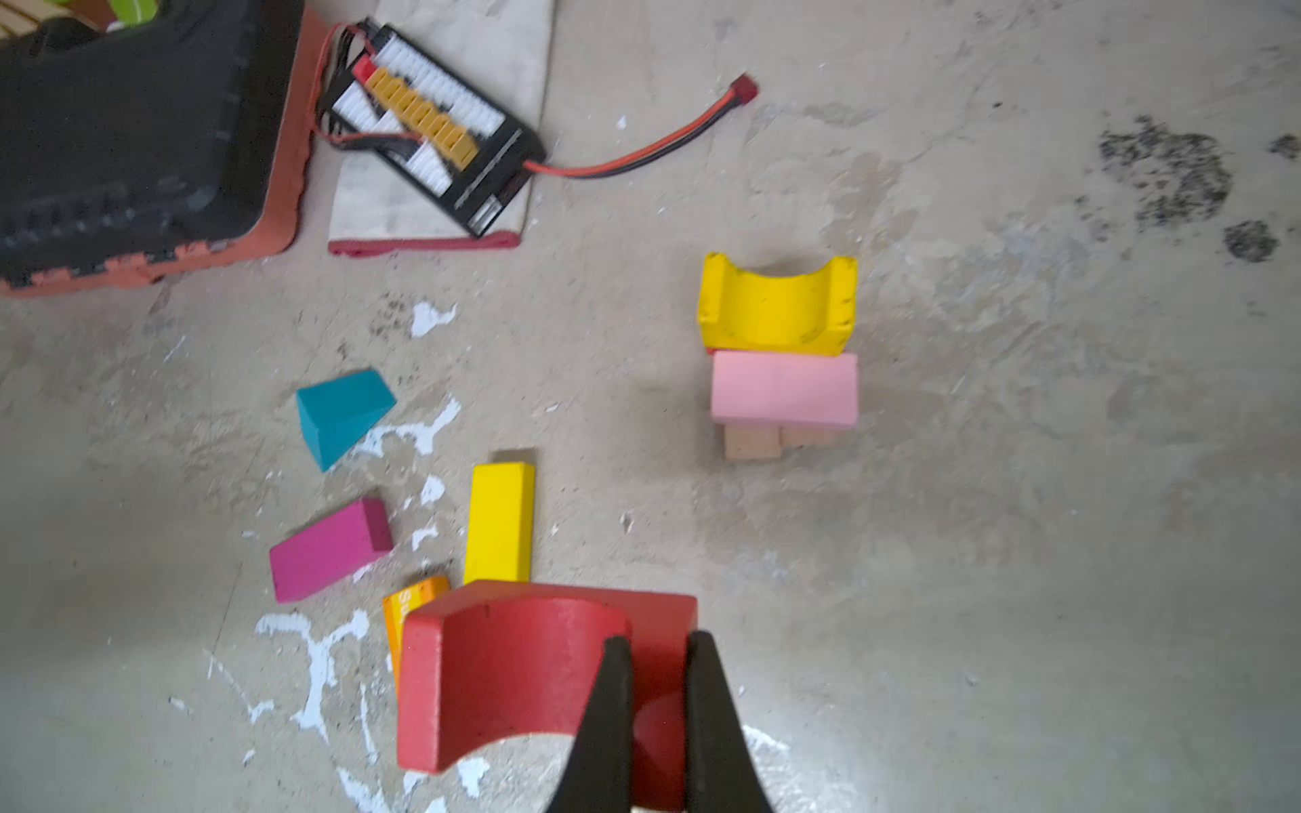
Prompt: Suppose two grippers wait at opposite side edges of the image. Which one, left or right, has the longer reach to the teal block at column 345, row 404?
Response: right

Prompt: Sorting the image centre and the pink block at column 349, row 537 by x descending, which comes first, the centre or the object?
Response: the centre

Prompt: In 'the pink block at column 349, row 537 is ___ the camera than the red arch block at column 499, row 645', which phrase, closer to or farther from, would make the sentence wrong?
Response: closer to

